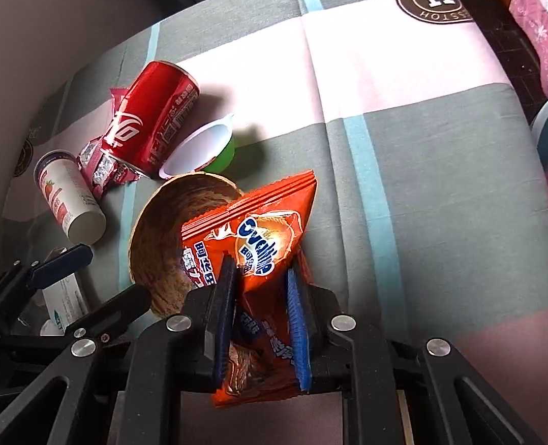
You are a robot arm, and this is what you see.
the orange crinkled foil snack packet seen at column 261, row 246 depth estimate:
11.8 cm.
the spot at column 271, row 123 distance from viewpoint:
23.2 cm.
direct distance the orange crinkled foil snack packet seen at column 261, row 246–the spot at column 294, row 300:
3.1 cm.
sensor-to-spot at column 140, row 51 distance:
34.5 cm.
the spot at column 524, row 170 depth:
15.2 cm.
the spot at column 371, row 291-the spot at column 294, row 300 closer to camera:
The spot at column 294, row 300.
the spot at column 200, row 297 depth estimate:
9.4 cm.
